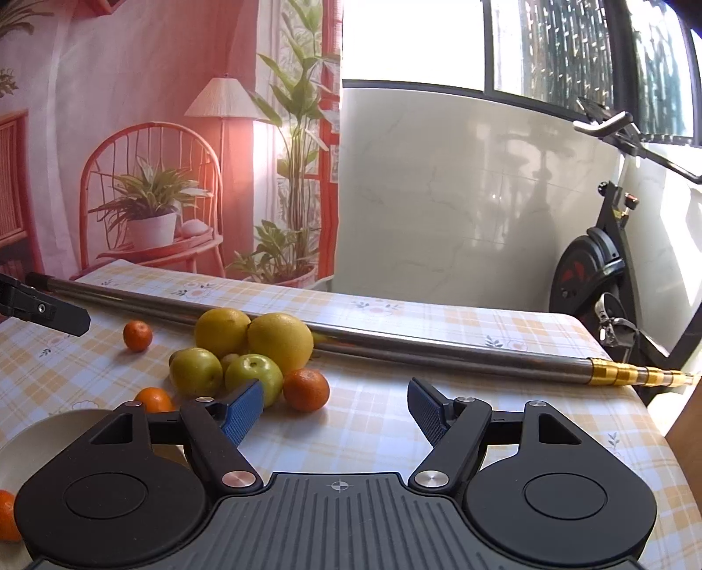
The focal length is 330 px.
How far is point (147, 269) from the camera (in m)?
0.571
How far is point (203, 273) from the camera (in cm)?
90.6
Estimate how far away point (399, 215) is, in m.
1.322
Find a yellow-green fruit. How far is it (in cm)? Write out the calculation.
Location: (281, 337)
Opposite edges: (253, 320), (309, 358)
Apparent size = √((309 − 253)² + (358 − 320)²) = 68 px
Physical size ≈ 6.2 cm
Distance = focal length × physical size / apparent size = 330 × 6.2 / 68 = 30.1 cm
